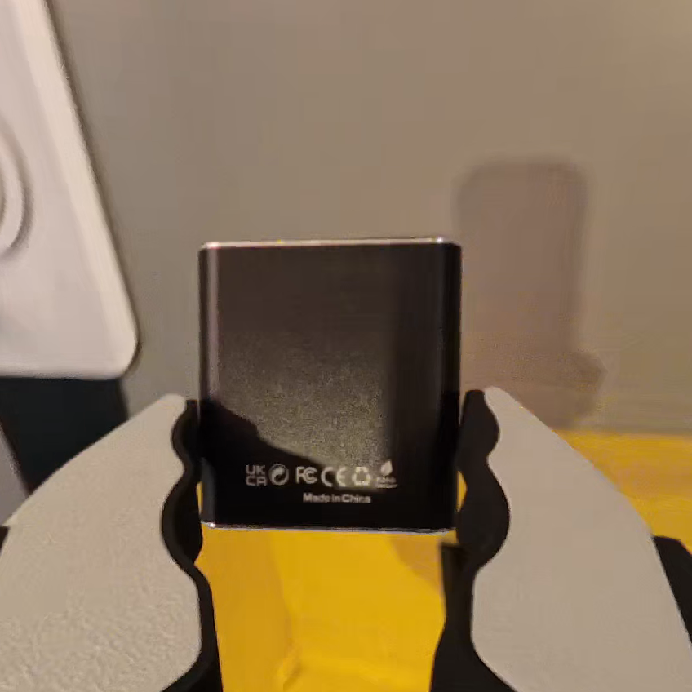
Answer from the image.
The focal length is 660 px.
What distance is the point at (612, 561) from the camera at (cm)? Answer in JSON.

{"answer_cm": 8.3}

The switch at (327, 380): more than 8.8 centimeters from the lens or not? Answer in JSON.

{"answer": true}

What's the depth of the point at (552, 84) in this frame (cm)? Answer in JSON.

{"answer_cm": 25.3}

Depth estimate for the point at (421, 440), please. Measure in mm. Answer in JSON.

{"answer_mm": 127}

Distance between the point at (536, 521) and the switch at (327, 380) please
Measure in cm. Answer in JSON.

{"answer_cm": 5.2}

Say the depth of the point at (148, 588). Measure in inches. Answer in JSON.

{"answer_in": 3.0}

